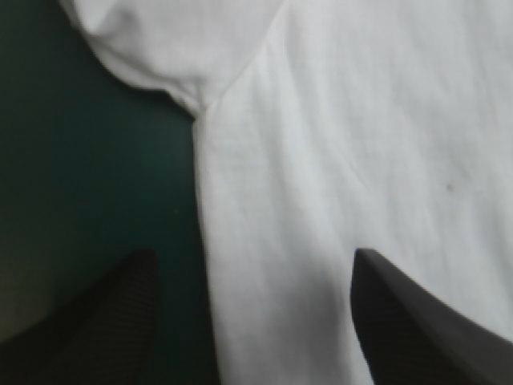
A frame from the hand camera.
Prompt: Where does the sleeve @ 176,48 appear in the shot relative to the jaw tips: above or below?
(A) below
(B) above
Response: (B)

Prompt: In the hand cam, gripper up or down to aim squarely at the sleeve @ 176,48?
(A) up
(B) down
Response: (A)

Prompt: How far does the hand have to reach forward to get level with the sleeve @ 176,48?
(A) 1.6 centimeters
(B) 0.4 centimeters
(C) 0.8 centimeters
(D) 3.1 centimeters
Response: (D)

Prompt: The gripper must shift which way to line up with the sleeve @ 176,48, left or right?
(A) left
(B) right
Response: (A)

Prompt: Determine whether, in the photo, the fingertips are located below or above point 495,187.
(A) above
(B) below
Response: (B)

